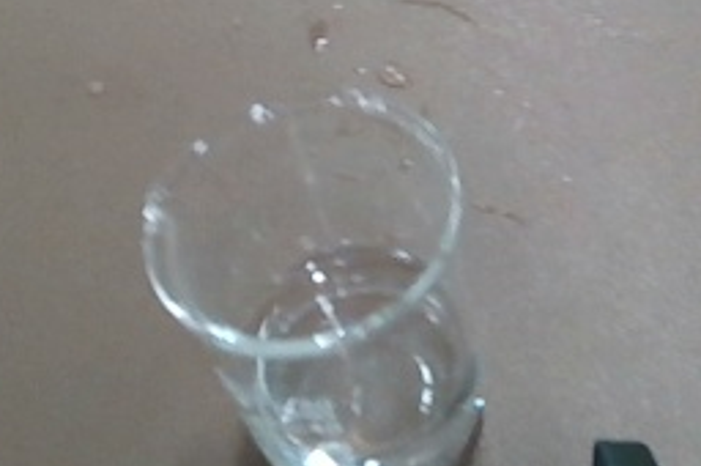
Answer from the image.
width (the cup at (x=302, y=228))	5.8 cm
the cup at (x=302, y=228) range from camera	22.8 cm
